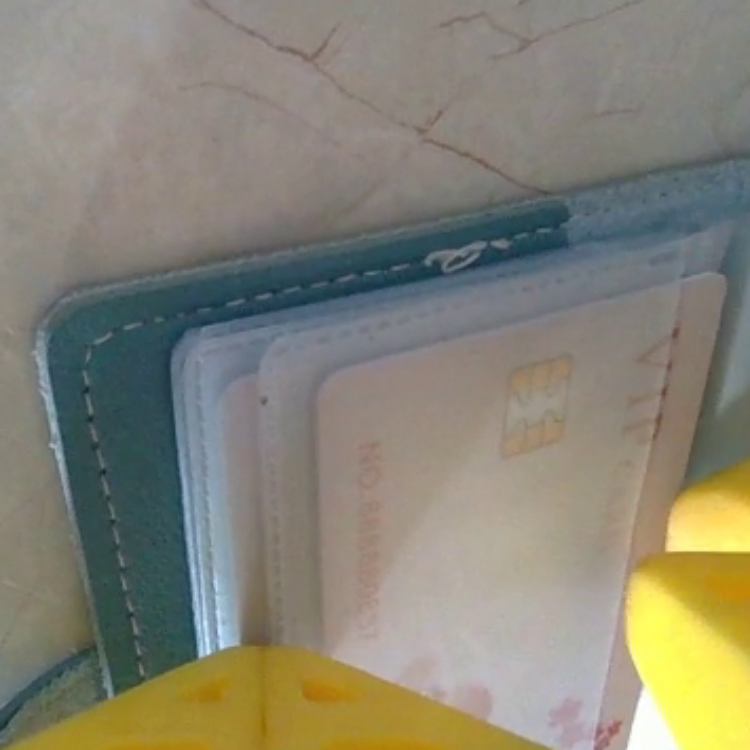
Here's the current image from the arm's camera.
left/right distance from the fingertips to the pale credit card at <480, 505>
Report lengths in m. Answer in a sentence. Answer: The horizontal offset in the image from the tool tip to the pale credit card at <480, 505> is 0.025 m right.
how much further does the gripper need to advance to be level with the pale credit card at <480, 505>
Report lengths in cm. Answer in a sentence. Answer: Along where the gripper points, the separation between its tips and the pale credit card at <480, 505> is 1.2 cm.
